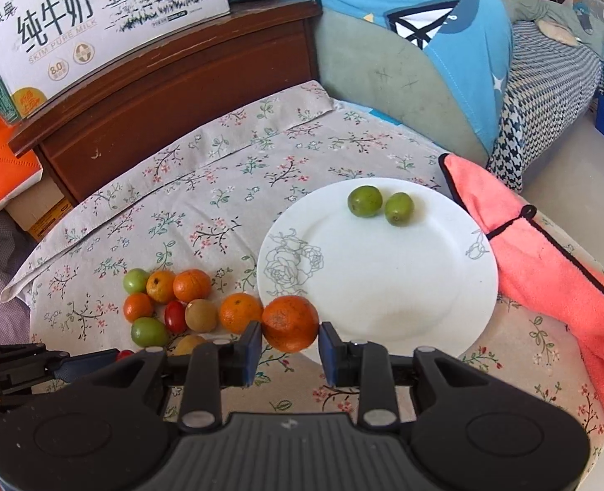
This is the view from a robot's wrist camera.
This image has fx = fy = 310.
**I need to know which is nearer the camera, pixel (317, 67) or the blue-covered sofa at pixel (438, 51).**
Should be the blue-covered sofa at pixel (438, 51).

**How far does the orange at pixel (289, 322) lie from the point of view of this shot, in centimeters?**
That's 13.6 centimeters.

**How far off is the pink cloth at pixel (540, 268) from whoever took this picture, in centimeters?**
Depth: 20.7 centimeters.

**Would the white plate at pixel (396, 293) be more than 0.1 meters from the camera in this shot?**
Yes

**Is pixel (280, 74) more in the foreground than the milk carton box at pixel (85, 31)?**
No

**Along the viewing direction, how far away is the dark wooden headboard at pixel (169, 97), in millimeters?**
Approximately 364 millimeters.

